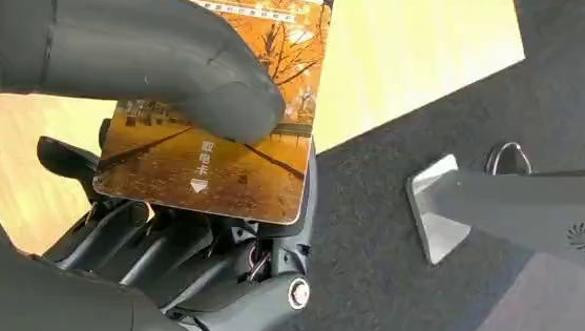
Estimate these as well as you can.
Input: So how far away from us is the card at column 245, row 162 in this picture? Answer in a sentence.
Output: Along the camera's viewing axis, the card at column 245, row 162 is 0.12 metres out.
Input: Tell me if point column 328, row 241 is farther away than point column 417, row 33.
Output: yes
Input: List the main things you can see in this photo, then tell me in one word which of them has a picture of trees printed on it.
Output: Card
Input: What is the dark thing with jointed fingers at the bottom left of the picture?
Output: A black robotic hand
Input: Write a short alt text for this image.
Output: Black robotic fingers hold an orange card printed with an autumn tree scene above a dark floor and a pale wood surface.
